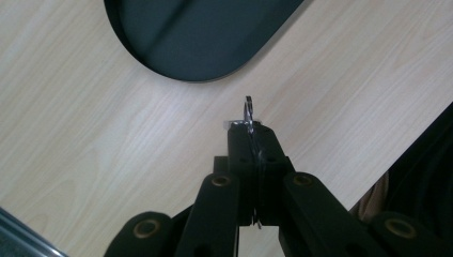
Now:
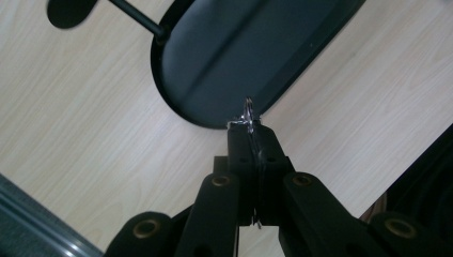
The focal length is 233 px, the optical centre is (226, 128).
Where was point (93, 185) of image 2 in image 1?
[37, 158]
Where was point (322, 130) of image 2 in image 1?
[318, 88]
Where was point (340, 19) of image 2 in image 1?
out of view
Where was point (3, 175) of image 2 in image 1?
out of view
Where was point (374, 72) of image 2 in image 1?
[380, 18]
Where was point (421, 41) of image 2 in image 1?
out of view
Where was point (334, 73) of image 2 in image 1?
[333, 19]
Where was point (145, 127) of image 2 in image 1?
[103, 84]
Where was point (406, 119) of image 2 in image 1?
[416, 76]
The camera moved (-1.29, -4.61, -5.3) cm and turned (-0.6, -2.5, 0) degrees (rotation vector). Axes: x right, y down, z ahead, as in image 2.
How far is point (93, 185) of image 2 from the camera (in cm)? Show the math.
Match in image 1: (37, 158)
Lens distortion: small
Corrected for the turn = (37, 158) rotated by (0.6, 2.5, 0) degrees = (54, 155)
Parallax in x = 54 - 93 = -39 px
Pixels from centre = 54 - 226 = -172 px
Depth = (focal length * move right - pixels from centre * move ahead) / parallax = (233 * (-1.29) - (-172) * (-5.3)) / (-39) = (-300.57 - 911.6) / (-39) = -1212.17 / (-39) = 31.1 cm
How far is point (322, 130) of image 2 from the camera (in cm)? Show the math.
Match in image 1: (318, 88)
Lens distortion: small
Corrected for the turn = (318, 88) rotated by (0.6, 2.5, 0) degrees = (330, 85)
Parallax in y = 85 - 130 = -45 px
Pixels from centre = 85 - 128 = -43 px
Depth = (focal length * move down - pixels from centre * move ahead) / parallax = (233 * (-4.61) - (-43) * (-5.3)) / (-45) = (-1074.13 - 227.9) / (-45) = -1302.03 / (-45) = 28.9 cm
